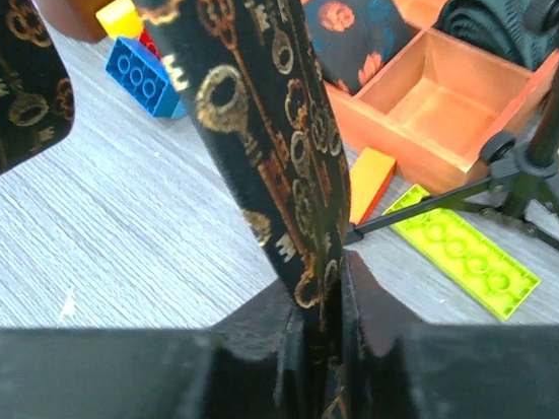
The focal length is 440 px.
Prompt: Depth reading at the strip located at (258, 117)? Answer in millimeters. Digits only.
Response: 73

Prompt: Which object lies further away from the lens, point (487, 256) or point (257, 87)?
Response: point (487, 256)

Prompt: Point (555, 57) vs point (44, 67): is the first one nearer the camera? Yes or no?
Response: no

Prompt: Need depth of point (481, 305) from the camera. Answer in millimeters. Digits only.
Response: 247

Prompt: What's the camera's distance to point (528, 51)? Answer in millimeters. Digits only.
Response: 269

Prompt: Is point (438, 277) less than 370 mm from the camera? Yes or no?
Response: yes

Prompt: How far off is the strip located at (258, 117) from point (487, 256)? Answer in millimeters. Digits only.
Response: 225

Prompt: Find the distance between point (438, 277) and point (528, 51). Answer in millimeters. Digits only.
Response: 161

